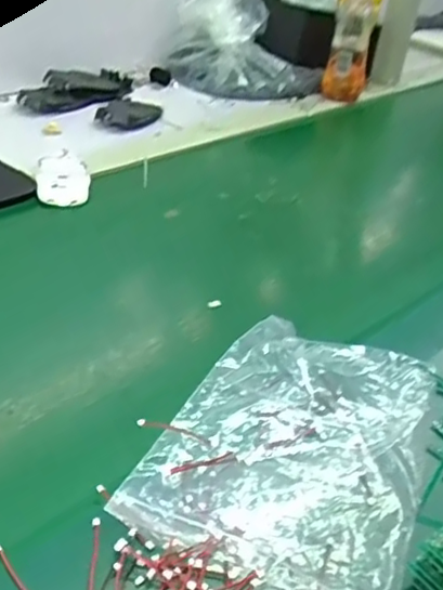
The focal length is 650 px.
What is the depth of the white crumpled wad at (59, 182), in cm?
72.6
